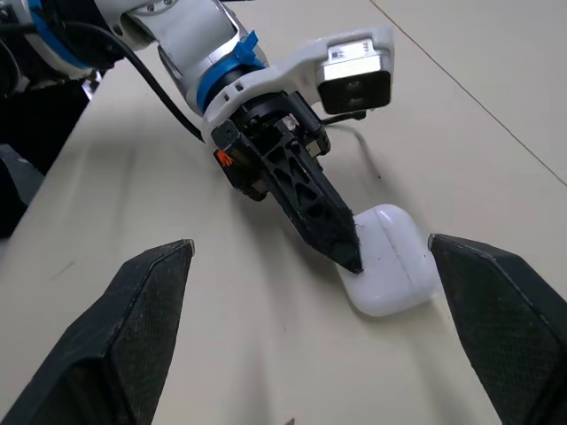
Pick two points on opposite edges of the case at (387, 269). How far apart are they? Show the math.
Real size: about 5.9 cm
Edge pixels: (364, 211), (404, 310)
Apparent size = sqrt((404 - 364)^2 + (310 - 211)^2) = 107 px
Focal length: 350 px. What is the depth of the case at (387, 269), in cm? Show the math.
Distance from the camera = focal length * real size / apparent size = 350 * 5.9 / 107 = 19.3 cm
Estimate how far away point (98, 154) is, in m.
0.312
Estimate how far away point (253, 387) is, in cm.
16.2
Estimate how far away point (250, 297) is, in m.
0.194
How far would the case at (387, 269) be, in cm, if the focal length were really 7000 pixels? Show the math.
Distance from the camera = focal length * real size / apparent size = 7000 * 5.9 / 107 = 386.0 cm
